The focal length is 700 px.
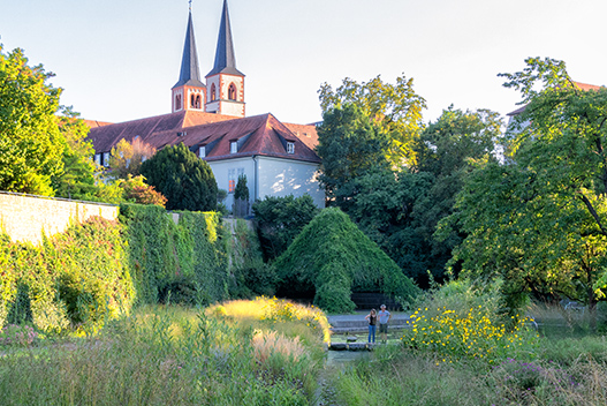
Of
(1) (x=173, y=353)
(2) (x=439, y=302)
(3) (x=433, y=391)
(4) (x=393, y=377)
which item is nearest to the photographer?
(1) (x=173, y=353)

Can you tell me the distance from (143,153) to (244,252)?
13.9m

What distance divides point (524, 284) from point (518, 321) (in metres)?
4.24

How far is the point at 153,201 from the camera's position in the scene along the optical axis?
105ft

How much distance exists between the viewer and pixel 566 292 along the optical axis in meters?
21.9

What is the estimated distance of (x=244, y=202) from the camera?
128 feet

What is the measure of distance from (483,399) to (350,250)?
25163 mm

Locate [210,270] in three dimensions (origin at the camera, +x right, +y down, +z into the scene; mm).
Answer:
(-3712, 2706, 27852)

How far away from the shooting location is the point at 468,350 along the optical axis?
31.5ft

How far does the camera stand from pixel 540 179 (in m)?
15.6

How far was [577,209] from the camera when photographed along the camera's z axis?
15.6 metres

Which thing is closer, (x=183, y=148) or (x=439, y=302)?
(x=439, y=302)

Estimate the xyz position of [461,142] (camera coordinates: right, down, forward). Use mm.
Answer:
(7810, -2939, 35122)

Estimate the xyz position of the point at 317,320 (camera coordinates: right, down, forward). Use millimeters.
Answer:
(375, 3146, 18639)

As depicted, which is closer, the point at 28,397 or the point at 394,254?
the point at 28,397

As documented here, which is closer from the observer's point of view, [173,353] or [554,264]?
[173,353]

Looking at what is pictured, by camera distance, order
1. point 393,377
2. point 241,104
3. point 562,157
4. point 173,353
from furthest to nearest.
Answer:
point 241,104 → point 562,157 → point 393,377 → point 173,353

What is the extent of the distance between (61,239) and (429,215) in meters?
19.1

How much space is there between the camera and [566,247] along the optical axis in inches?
625

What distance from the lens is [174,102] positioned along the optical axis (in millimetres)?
77059

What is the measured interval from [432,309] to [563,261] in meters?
8.63

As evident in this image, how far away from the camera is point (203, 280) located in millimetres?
26868

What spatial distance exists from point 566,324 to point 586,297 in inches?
120
